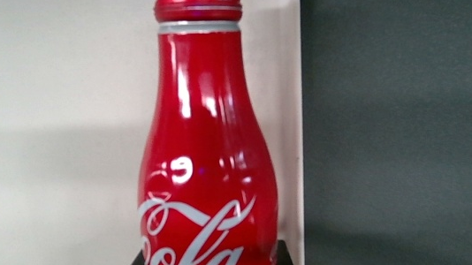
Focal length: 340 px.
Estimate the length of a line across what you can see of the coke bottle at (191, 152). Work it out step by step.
Physical size ≈ 4.0 cm
Edge pixels: (145, 152), (268, 152)
Size in pixels = 268 - 145 = 123 px
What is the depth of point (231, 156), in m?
0.10
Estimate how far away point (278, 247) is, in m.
0.14
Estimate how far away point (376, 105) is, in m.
0.17
